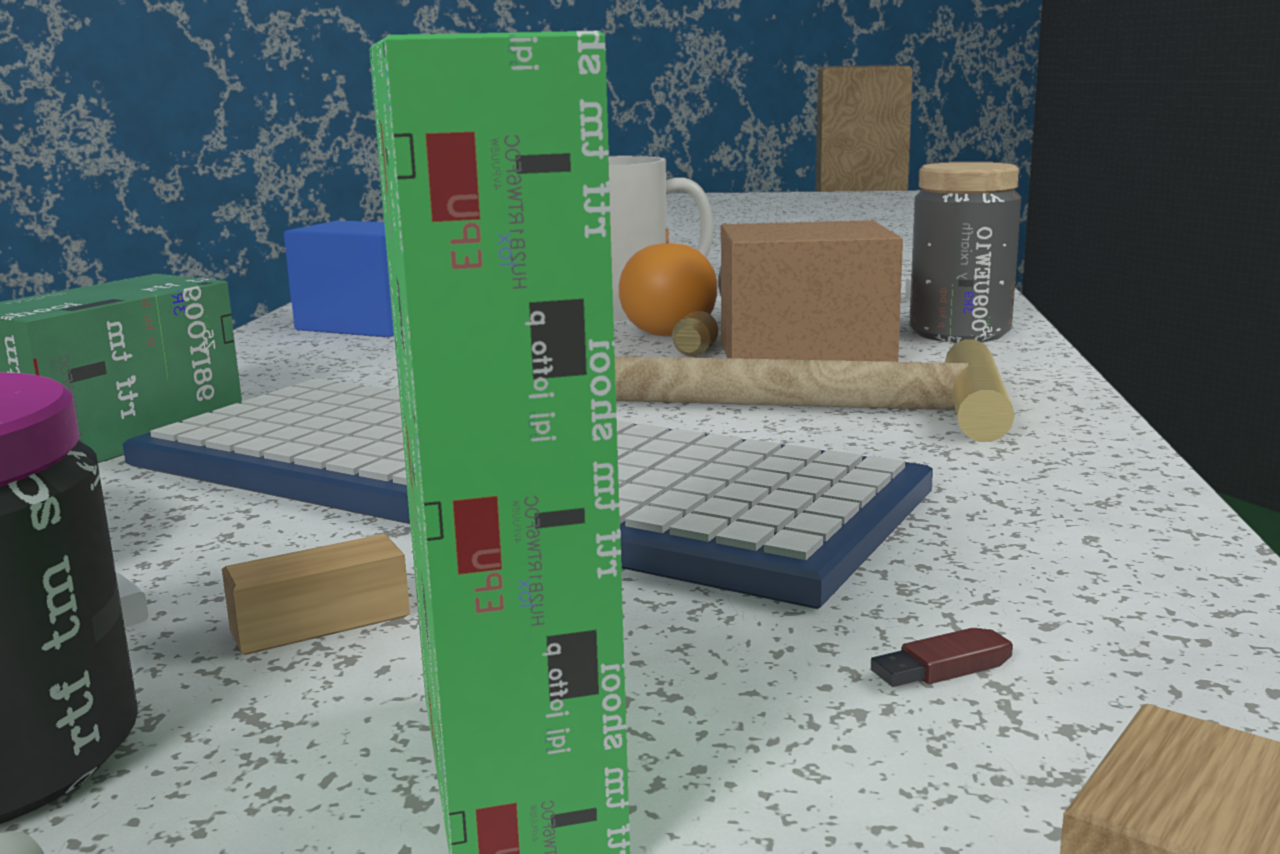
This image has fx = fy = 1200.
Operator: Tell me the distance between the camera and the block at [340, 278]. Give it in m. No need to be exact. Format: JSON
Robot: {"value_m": 0.85}
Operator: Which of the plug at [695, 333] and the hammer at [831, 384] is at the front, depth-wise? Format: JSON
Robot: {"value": "hammer"}
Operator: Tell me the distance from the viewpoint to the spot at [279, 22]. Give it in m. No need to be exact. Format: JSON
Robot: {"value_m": 2.48}
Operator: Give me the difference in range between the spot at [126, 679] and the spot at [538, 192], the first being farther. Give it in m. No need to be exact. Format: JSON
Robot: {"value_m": 0.10}
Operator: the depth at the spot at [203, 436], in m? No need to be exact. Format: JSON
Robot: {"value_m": 0.57}
